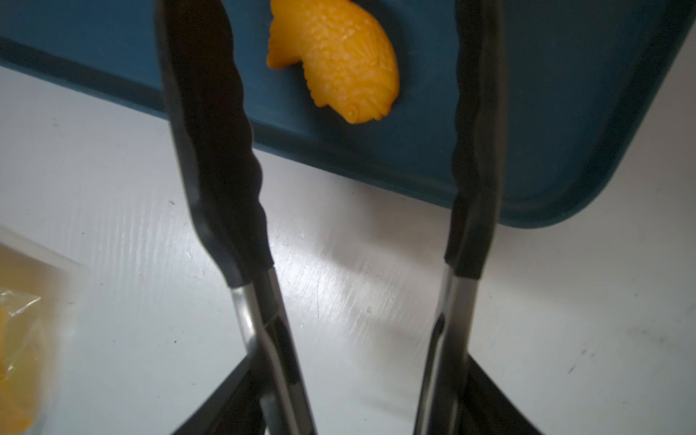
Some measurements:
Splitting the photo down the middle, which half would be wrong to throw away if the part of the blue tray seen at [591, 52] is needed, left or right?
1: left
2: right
2
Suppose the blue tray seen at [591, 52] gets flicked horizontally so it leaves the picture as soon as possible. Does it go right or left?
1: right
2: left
1
